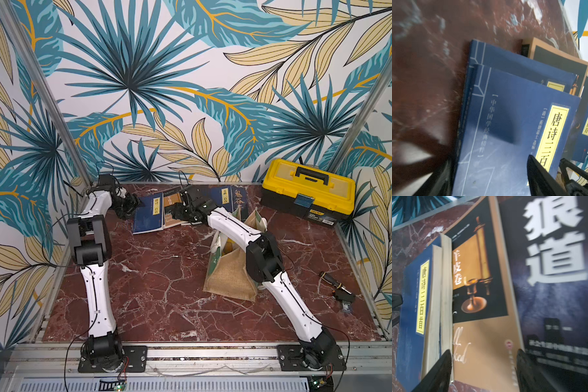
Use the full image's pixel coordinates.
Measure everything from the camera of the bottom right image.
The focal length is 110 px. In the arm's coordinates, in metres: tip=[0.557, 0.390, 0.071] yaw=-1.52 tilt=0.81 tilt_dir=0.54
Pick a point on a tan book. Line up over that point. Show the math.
Tan book: pixel (482, 345)
Spot straight below the gripper: (490, 350)
Error right in the picture ≈ -0.011 m
Error up in the picture ≈ 0.003 m
Picture right, in the arm's axes = (cos(yaw), sin(yaw)) = (cos(-1.52), sin(-1.52)) = (0.051, -0.999)
Picture up, in the arm's axes = (-sin(yaw), cos(yaw)) = (0.999, 0.051)
Move = error right × picture right + error up × picture up = -0.011 × (0.051, -0.999) + 0.003 × (0.999, 0.051) = (0.002, 0.011) m
Goal = tip + move = (0.557, 0.390) + (0.002, 0.011) = (0.559, 0.401) m
Distance to move = √(0.002² + 0.011²) = 0.011 m
Lined up before moving (within 0.02 m)? 0.011 < 0.02, so yes
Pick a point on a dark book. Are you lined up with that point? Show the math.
Dark book: pixel (566, 280)
Spot straight below the gripper: (490, 350)
Error right in the picture ≈ 0.071 m
Error up in the picture ≈ 0.059 m
Picture right, in the arm's axes = (cos(yaw), sin(yaw)) = (cos(-1.52), sin(-1.52)) = (0.051, -0.999)
Picture up, in the arm's axes = (-sin(yaw), cos(yaw)) = (0.999, 0.051)
Move = error right × picture right + error up × picture up = 0.071 × (0.051, -0.999) + 0.059 × (0.999, 0.051) = (0.063, -0.068) m
Goal = tip + move = (0.557, 0.390) + (0.063, -0.068) = (0.620, 0.322) m
Distance to move = √(0.063² + (-0.068)²) = 0.093 m
Lined up (within 0.02 m)? 0.093 ≥ 0.02, so no
